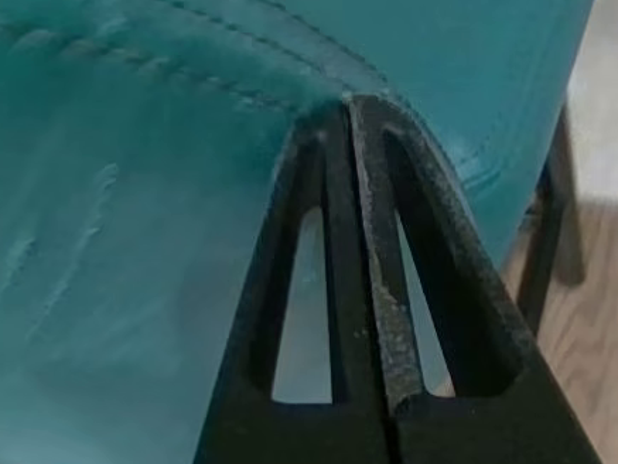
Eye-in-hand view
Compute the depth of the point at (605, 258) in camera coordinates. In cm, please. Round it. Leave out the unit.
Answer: 87
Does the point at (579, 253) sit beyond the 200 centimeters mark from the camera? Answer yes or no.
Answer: no
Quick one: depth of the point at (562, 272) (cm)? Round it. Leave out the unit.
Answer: 87
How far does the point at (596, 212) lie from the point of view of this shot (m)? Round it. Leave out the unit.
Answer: 0.89
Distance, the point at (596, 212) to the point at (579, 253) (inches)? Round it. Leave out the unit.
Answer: 2
